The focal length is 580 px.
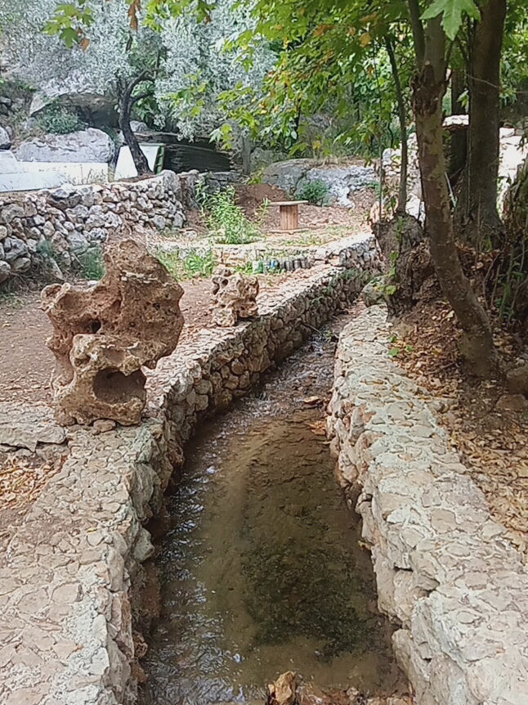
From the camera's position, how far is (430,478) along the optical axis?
9.07 feet

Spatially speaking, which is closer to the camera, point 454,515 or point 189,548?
point 454,515

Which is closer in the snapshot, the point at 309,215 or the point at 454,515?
the point at 454,515

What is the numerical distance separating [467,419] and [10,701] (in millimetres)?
2501

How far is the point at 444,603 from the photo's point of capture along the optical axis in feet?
6.86

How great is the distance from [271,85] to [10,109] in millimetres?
11946

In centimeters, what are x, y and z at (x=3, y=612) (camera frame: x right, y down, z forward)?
(-96, 96, 217)

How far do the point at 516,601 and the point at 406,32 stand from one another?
446 cm

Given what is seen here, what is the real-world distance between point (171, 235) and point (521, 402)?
7979mm

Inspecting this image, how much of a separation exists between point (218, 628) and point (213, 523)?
32.2 inches

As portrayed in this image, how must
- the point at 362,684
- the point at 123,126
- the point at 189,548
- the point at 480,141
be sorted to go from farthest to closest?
the point at 123,126, the point at 480,141, the point at 189,548, the point at 362,684

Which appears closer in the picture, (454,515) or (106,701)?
(106,701)

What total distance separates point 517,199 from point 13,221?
6296 millimetres

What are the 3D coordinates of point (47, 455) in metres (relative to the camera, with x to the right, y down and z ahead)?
(-1.28, 0.61, 3.47)

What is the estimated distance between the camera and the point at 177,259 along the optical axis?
845 cm

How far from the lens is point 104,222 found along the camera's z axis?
915cm

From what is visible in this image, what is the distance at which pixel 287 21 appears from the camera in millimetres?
3893

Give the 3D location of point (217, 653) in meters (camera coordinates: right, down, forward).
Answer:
(-0.21, 1.33, 2.61)

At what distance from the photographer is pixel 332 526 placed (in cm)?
346

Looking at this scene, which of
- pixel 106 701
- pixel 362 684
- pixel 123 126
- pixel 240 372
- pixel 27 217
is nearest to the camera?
pixel 106 701

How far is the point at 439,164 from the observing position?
2648mm

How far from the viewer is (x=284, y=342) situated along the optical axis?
20.8 ft

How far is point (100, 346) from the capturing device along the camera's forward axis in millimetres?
3411
